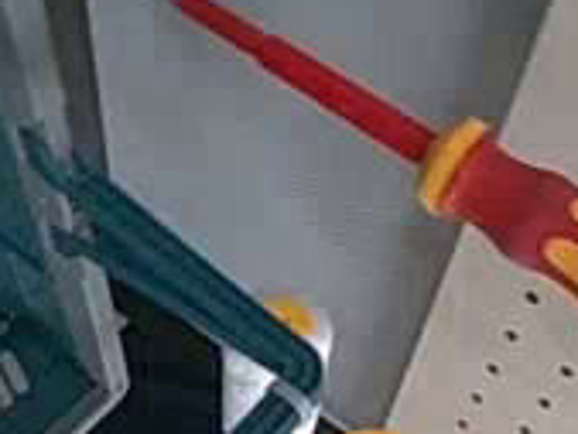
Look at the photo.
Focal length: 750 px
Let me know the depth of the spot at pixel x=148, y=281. 10.2 inches.
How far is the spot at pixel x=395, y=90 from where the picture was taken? 12.9 inches.
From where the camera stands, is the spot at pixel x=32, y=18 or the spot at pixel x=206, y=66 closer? The spot at pixel x=32, y=18.
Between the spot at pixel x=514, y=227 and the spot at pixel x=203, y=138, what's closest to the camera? The spot at pixel x=514, y=227.
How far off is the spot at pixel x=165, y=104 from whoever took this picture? 17.9 inches.
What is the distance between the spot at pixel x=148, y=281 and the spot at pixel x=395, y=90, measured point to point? 5.4 inches.
